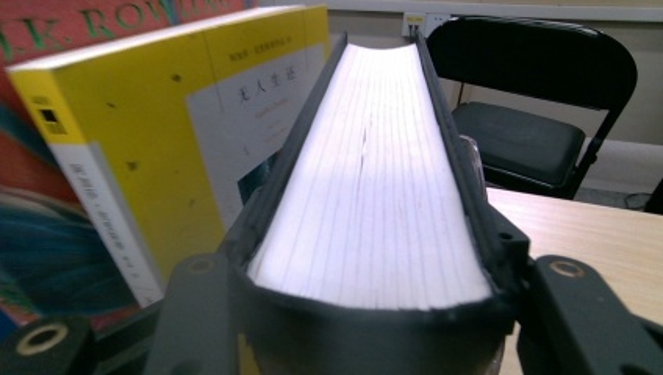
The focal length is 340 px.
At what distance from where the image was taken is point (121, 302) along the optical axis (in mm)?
121

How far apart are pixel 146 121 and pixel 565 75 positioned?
2.794 ft

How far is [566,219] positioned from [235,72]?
38.1cm

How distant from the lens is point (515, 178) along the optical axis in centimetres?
86.9

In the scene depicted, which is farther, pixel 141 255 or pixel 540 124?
pixel 540 124

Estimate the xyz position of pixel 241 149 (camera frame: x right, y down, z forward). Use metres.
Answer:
(-0.042, -0.018, 0.158)

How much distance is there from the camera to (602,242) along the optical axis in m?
0.338

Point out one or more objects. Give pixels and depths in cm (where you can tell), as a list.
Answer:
- red book (77, 24): 10.6 cm
- black-covered book (376, 180)
- yellow book (180, 133): 12.5 cm

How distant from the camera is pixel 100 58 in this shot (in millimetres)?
95

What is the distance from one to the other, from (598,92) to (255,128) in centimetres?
82.0

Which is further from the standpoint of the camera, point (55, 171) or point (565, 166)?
point (565, 166)

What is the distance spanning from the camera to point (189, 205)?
5.32 inches

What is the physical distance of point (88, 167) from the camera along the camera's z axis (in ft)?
0.325

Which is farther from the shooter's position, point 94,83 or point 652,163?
point 652,163

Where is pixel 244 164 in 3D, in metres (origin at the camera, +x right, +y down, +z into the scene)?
(-0.041, -0.011, 0.163)

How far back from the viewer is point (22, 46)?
0.093 m

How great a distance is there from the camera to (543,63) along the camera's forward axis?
0.729 meters

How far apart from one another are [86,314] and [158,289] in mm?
28
